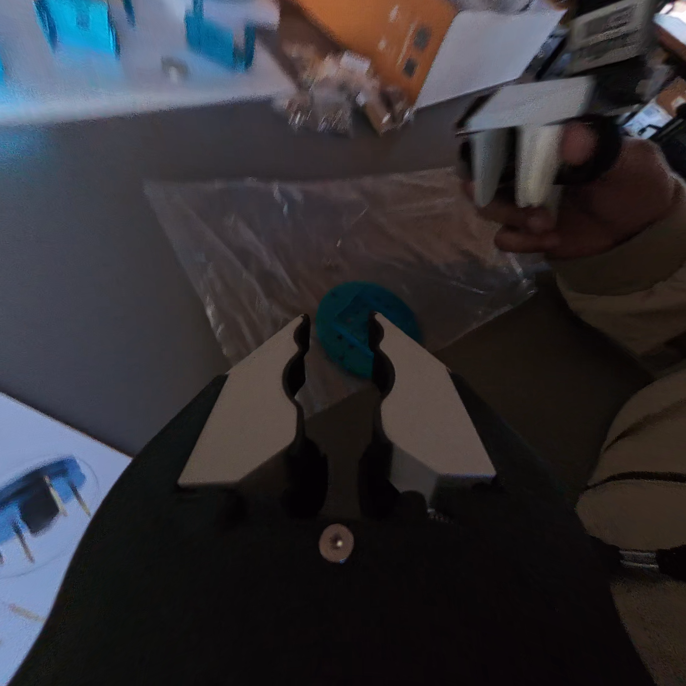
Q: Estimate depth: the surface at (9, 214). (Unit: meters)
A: 0.171 meters
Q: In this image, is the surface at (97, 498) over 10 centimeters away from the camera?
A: Yes
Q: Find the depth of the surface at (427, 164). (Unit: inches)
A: 12.6 inches
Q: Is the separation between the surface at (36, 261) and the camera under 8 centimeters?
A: No
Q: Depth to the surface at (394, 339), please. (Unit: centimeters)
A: 11.2 centimeters
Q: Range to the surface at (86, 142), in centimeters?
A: 20.4 centimeters
